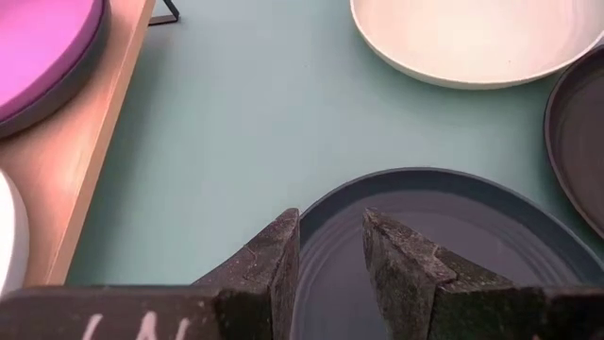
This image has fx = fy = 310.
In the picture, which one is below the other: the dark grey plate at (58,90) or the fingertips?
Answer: The fingertips.
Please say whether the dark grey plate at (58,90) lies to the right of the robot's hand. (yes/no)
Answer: no
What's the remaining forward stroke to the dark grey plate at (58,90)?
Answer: About 5.2 inches.
